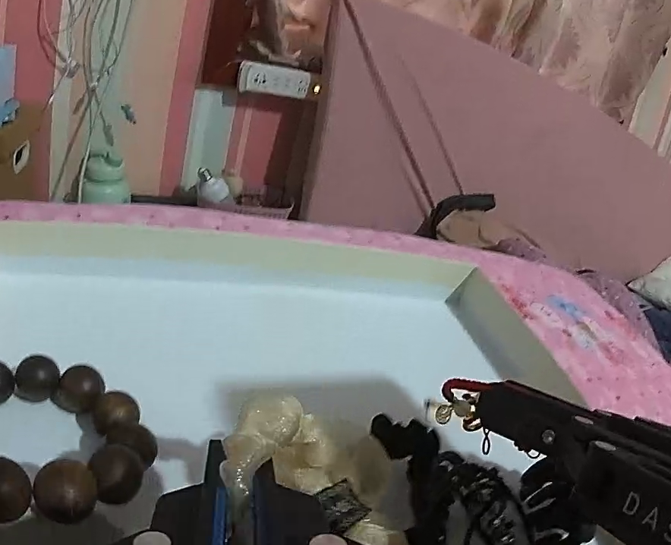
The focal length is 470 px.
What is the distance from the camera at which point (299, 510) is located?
3.36 inches

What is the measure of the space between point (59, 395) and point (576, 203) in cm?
142.0

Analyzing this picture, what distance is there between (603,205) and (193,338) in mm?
1486

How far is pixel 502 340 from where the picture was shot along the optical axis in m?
0.301

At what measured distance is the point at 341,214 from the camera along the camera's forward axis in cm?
97.1

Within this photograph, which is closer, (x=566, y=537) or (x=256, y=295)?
(x=566, y=537)

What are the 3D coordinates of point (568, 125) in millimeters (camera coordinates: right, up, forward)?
(676, 428, 1177)

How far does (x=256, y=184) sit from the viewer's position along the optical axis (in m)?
1.034

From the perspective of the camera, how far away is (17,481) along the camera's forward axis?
93 millimetres

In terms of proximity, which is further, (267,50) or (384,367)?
(267,50)

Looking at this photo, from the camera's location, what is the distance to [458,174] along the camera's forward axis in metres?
1.053

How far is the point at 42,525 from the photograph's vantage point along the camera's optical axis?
11.4cm

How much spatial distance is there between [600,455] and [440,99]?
38.87 inches

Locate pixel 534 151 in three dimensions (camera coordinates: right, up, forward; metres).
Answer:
(0.533, 0.326, 1.138)

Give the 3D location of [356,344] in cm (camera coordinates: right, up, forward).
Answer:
(1.2, -4.0, 26.3)

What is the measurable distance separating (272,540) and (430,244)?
37.8 centimetres

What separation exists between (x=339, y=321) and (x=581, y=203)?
50.52 inches

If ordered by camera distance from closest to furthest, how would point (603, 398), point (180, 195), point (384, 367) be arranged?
1. point (384, 367)
2. point (603, 398)
3. point (180, 195)

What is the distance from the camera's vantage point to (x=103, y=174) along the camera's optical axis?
32.55 inches

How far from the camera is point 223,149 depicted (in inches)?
38.04

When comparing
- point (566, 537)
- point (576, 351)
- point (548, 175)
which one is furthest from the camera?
point (548, 175)

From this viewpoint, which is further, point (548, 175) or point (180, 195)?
point (548, 175)

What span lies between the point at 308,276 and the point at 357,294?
37 mm
